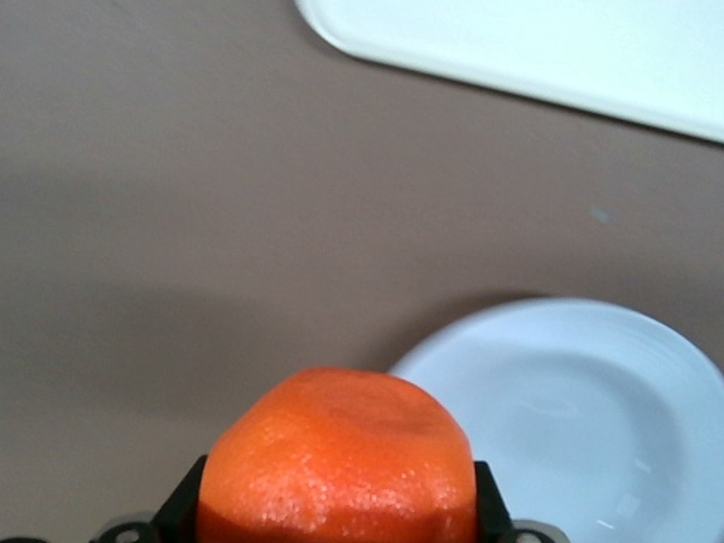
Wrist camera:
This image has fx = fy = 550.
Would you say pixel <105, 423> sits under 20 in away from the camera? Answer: Yes.
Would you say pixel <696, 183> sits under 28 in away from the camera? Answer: Yes.
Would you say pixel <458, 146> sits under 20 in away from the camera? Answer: Yes.
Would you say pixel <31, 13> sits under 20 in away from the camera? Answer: Yes.
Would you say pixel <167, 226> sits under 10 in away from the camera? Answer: No.
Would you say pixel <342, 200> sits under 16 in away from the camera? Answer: Yes.
